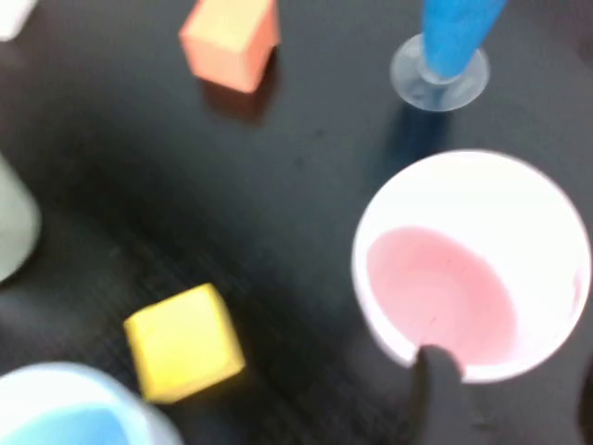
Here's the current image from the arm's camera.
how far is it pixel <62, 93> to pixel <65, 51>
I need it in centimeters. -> 3.1 cm
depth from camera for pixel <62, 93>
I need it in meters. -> 0.346 m
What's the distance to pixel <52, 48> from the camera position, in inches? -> 14.1 in
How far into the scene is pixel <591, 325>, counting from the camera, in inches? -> 11.0 in
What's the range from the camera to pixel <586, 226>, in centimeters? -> 30.2 cm
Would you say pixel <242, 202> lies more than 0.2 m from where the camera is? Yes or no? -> yes
